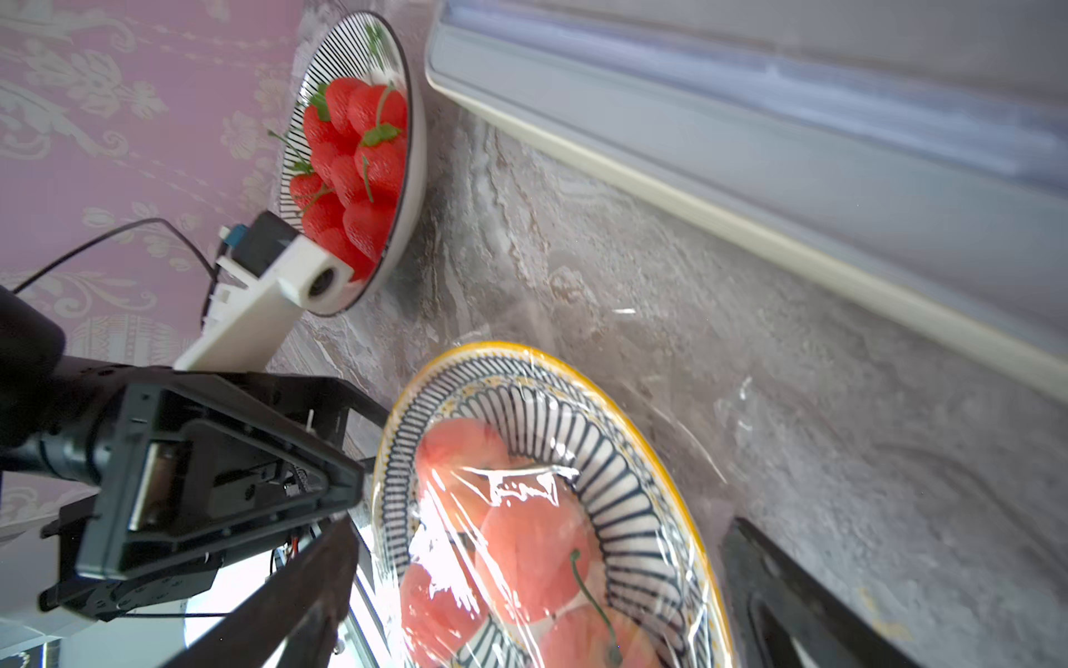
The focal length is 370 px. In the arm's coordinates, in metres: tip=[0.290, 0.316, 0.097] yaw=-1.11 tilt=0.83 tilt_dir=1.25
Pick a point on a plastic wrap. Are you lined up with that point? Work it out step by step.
Plastic wrap: at (543, 560)
Where the gripper would land, going straight down: (640, 478)
Gap right in the image ≈ -0.030 m
Gap up in the image ≈ -0.029 m
Image right, in the arm's axes = (cos(yaw), sin(yaw)) = (cos(-1.11), sin(-1.11)) = (0.445, -0.896)
Image up, in the arm's axes = (-sin(yaw), cos(yaw)) = (0.896, 0.445)
Move = gap right × image right + gap up × image up = -0.030 × (0.445, -0.896) + (-0.029) × (0.896, 0.445) = (-0.039, 0.014) m
Goal = tip + move = (0.290, 0.316) + (-0.039, 0.014) = (0.251, 0.330) m
Length of the move = √((-0.039)² + 0.014²) = 0.041 m
Lined up (within 0.02 m)? 0.041 ≥ 0.02, so no
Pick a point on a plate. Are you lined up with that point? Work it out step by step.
Plate: at (558, 421)
Where the gripper would land, going straight down: (640, 478)
Gap right in the image ≈ -0.042 m
Gap up in the image ≈ 0.017 m
Image right, in the arm's axes = (cos(yaw), sin(yaw)) = (cos(-1.11), sin(-1.11)) = (0.445, -0.896)
Image up, in the arm's axes = (-sin(yaw), cos(yaw)) = (0.896, 0.445)
Move = gap right × image right + gap up × image up = -0.042 × (0.445, -0.896) + 0.017 × (0.896, 0.445) = (-0.003, 0.045) m
Goal = tip + move = (0.290, 0.316) + (-0.003, 0.045) = (0.287, 0.361) m
Length of the move = √((-0.003)² + 0.045²) = 0.045 m
Lined up (within 0.02 m)? 0.045 ≥ 0.02, so no
